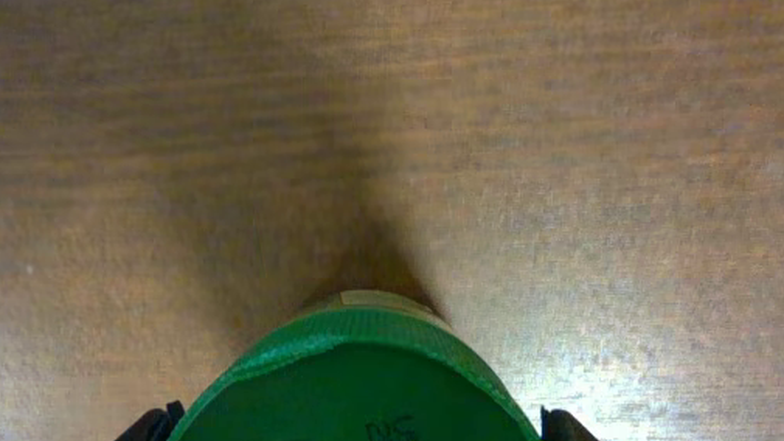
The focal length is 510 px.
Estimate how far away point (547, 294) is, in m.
0.16
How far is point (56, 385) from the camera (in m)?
0.17
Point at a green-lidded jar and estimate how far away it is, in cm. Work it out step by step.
Position in the image: (357, 437)
Edge pixels: (185, 414), (523, 414)
Size in pixels = 523 - 185 = 338 px
Actual size ≈ 5.0 cm
Depth = focal length · actual size / size in pixels = 510 · 5.0 / 338 = 7.5 cm
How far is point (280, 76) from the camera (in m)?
0.15
